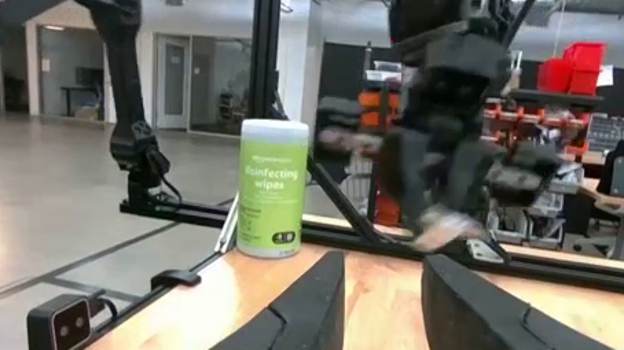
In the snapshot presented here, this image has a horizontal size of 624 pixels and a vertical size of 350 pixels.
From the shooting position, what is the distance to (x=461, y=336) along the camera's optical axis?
0.08 m

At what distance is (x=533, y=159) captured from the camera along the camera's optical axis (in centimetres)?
34.8

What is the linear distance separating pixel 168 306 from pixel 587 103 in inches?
103.37

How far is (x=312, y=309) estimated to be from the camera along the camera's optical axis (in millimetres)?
74

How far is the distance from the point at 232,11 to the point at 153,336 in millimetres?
5402

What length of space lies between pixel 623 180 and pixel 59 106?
19.316 feet

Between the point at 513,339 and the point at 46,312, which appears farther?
the point at 46,312

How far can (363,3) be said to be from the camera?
5.17 metres

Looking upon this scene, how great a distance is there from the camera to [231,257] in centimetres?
70.4

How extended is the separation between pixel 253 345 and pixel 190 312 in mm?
502

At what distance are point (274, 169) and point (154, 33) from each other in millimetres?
5348

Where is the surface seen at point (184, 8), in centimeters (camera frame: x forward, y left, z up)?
(540.7, 148.5, 195.2)

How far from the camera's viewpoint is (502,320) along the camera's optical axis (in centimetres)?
6.8

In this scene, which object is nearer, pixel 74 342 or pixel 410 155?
pixel 410 155

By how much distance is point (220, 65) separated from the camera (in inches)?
215.04

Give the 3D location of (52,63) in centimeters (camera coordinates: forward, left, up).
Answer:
(560.8, 312.7, 134.2)

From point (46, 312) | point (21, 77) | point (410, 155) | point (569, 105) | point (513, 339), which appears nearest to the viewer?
point (513, 339)

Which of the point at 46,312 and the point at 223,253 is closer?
the point at 46,312

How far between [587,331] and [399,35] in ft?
1.51

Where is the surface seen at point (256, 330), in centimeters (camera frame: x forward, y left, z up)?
(6.7, 0.8, -2.4)

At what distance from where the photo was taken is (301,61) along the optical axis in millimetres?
5160

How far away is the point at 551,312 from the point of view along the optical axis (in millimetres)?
594

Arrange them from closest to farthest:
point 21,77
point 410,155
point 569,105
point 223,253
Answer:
point 410,155, point 223,253, point 569,105, point 21,77
